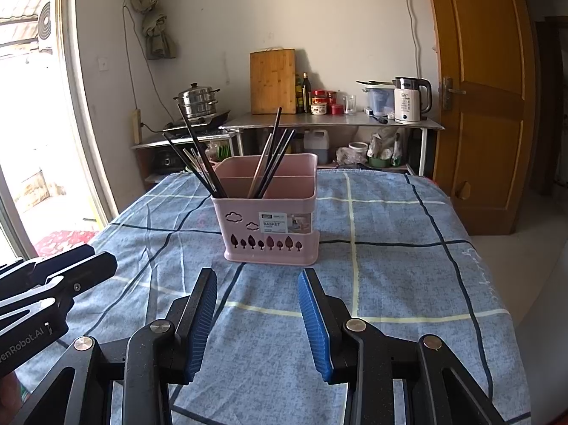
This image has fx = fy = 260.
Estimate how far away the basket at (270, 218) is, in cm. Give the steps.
Actual size ≈ 13.8 cm
Edges: (215, 212), (313, 209)
Apparent size = √((313 − 215)² + (212 − 209)²) = 98 px
Distance from the camera = focal length × actual size / apparent size = 260 × 13.8 / 98 = 36.6 cm
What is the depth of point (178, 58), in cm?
167.0
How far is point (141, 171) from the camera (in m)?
1.678
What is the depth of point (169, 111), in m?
1.848
